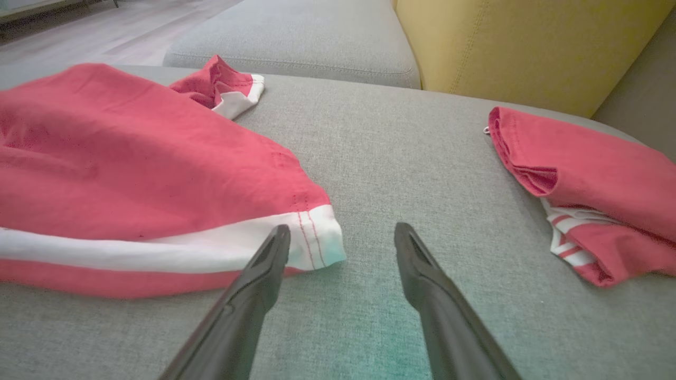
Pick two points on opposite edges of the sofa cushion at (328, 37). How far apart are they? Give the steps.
Physical span ~ 49.3 cm
Edge pixels: (197, 26), (407, 44)
Span in pixels = sqrt((407 - 197)**2 + (44 - 26)**2) = 211 px
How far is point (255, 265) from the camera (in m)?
0.086
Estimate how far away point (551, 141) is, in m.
0.225
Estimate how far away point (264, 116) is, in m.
0.251
